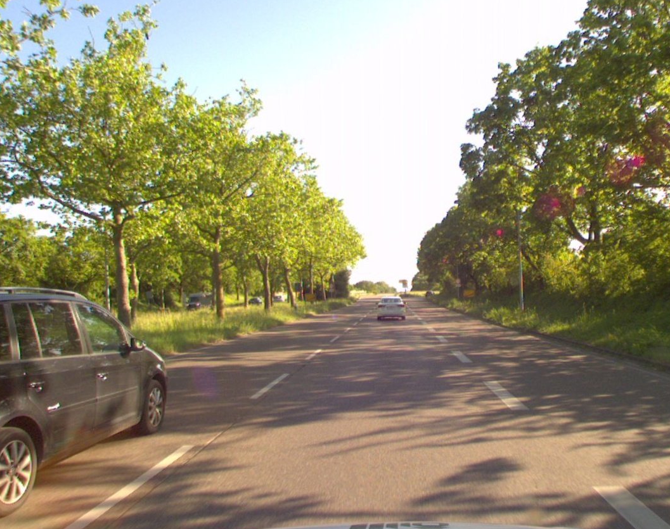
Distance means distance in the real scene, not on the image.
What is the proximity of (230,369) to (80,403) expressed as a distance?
878cm

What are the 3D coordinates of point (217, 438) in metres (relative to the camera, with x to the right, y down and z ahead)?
(-1.31, 1.96, 7.11)

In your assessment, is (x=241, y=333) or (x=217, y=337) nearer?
(x=217, y=337)

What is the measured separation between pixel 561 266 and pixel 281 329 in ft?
53.8

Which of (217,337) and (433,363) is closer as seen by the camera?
(433,363)

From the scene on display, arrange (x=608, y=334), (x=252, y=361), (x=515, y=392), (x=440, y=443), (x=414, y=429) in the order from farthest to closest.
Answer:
(x=608, y=334), (x=252, y=361), (x=515, y=392), (x=414, y=429), (x=440, y=443)

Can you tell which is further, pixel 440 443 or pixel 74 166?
pixel 74 166

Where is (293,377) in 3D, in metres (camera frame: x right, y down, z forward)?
(-0.79, 2.26, 12.42)

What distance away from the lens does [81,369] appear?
570 centimetres

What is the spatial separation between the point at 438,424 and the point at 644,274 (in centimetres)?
1801

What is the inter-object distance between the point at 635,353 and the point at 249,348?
11934 millimetres

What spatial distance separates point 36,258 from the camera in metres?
58.3

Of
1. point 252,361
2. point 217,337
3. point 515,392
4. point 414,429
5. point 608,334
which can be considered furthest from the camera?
point 217,337

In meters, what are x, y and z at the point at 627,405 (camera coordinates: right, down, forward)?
(4.14, 1.95, 8.22)

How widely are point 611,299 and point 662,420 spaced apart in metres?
19.6

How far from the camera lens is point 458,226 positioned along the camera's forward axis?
5212 cm

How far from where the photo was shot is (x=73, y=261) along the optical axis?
216 feet

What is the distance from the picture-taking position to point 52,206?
897 inches

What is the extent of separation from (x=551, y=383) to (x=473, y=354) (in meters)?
5.84

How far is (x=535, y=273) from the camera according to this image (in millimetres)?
38190

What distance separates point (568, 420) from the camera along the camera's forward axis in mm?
7361

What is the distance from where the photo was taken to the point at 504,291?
53.4 metres

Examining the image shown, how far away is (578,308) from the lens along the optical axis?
29.0 metres
